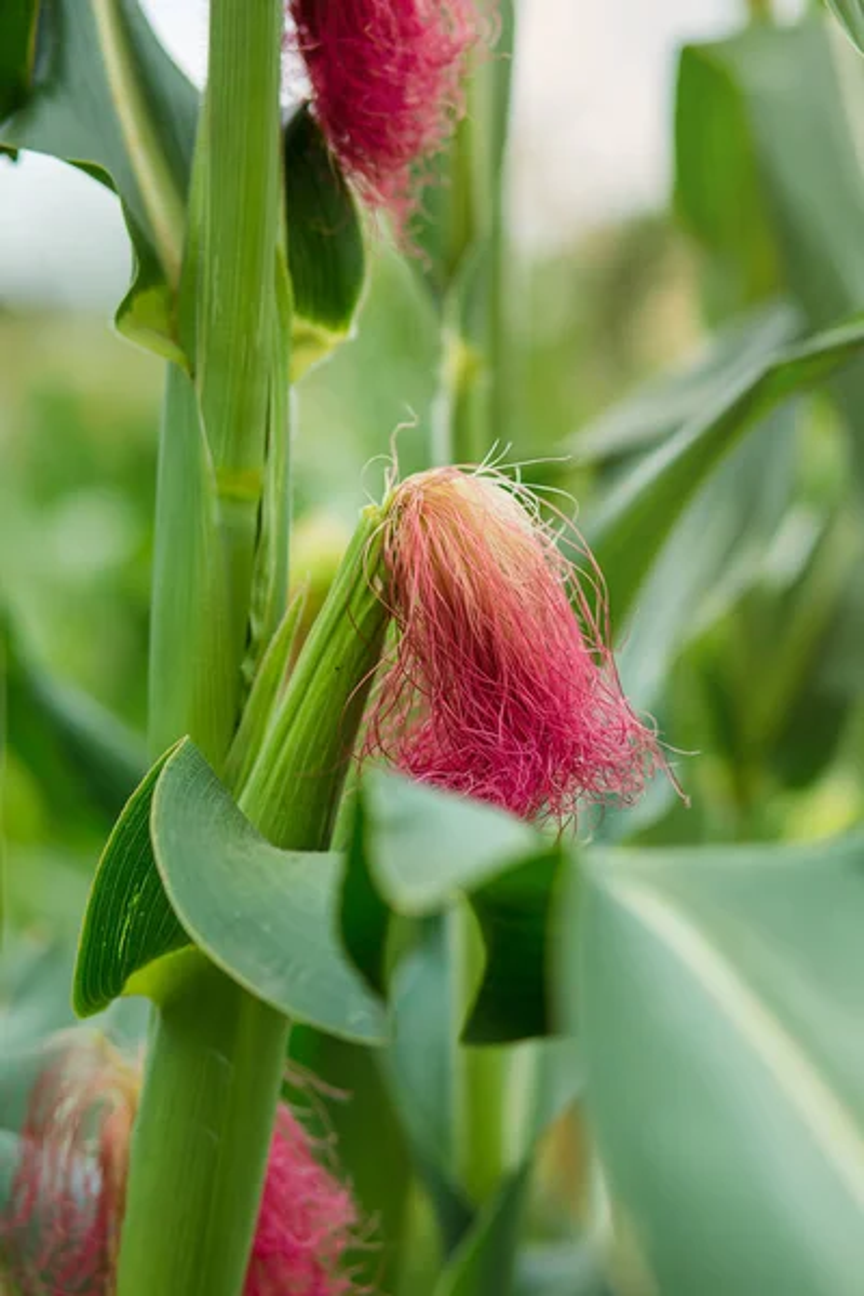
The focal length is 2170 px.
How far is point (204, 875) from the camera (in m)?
0.44
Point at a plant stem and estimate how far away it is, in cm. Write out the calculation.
Pixel: (204, 1141)
Opposite edges: (173, 1292), (225, 977)
Size in the image = √((225 − 173)² + (1292 − 977)²) = 319 px
Real size ≈ 7.5 cm
Distance = focal length × real size / size in the image = 2170 × 7.5 / 319 = 51.0 cm
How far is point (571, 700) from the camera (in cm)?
50.7
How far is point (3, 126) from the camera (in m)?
0.53
